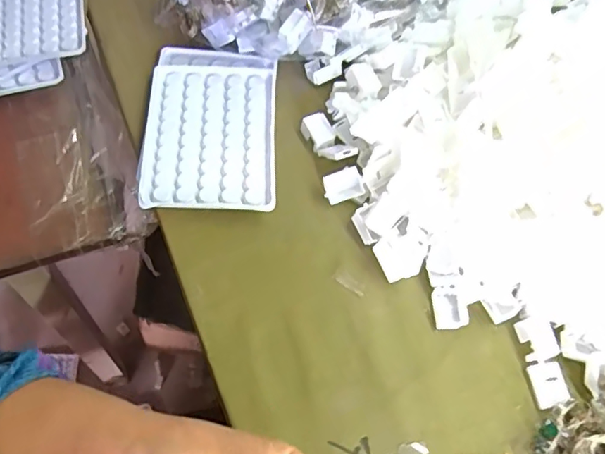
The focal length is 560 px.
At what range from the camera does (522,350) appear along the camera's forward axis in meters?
0.371

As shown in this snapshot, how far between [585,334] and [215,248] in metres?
0.246

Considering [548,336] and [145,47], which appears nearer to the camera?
[548,336]

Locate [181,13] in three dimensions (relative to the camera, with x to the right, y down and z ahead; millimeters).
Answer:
(-98, -171, 447)

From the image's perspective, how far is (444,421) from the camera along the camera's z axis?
34.7 cm

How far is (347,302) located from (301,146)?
0.413 ft

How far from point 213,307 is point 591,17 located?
0.360 meters

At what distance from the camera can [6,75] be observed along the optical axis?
1.420 ft

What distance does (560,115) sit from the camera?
0.393 m

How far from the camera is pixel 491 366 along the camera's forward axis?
366 mm

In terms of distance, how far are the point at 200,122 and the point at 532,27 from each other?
0.813ft

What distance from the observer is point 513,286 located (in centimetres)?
38.2

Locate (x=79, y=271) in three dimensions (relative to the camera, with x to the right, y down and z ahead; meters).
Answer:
(-0.458, 0.090, 1.090)

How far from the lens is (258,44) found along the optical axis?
1.451ft

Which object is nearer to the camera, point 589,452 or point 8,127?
point 589,452

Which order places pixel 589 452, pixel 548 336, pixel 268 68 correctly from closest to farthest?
pixel 589 452 < pixel 548 336 < pixel 268 68

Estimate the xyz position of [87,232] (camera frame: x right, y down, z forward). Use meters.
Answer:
(-0.168, 0.004, 0.418)

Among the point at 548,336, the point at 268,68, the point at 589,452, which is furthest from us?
the point at 268,68

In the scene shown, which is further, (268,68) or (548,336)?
(268,68)

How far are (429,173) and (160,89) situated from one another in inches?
8.17

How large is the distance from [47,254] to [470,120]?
319 millimetres

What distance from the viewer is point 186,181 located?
1.258 ft

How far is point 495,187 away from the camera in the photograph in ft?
1.272
